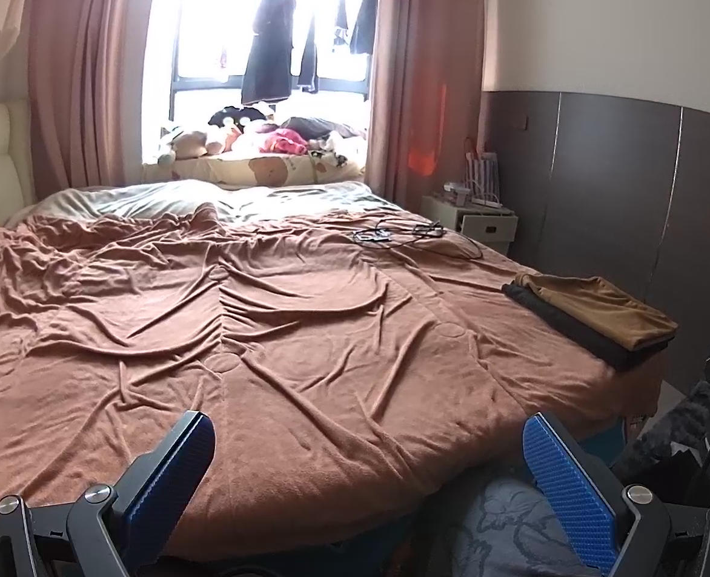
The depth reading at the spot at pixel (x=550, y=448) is 96 mm.
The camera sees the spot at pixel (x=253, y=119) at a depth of 2171 mm.
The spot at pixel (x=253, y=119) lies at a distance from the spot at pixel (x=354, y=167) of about 805 mm.
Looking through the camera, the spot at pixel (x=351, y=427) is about 403 mm away.
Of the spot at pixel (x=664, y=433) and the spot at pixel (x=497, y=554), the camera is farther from the spot at pixel (x=664, y=433).
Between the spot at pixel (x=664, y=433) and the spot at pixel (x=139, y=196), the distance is 2080 mm.
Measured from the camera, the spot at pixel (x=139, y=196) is 1242 mm away.
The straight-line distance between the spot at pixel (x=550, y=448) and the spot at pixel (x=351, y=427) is 331 mm.
